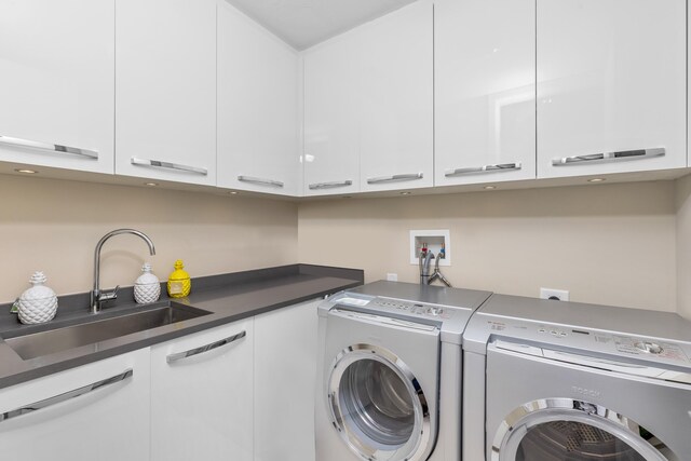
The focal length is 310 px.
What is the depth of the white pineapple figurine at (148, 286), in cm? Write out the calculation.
Opposite edges: (147, 262), (147, 304)
Actual span ≈ 19.1 cm
Apparent span = 304 − 262 = 42 px
Distance from the camera = focal length × actual span ÷ apparent span = 310 × 19.1 ÷ 42 = 141.0 cm
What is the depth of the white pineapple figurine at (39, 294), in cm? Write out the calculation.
Opposite edges: (37, 271), (37, 324)
Actual span ≈ 18.8 cm
Apparent span = 324 − 271 = 53 px
Distance from the camera = focal length × actual span ÷ apparent span = 310 × 18.8 ÷ 53 = 110.0 cm
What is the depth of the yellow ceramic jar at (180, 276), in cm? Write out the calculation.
Opposite edges: (179, 259), (179, 298)
Actual span ≈ 19.4 cm
Apparent span = 298 − 259 = 39 px
Distance from the camera = focal length × actual span ÷ apparent span = 310 × 19.4 ÷ 39 = 154.2 cm
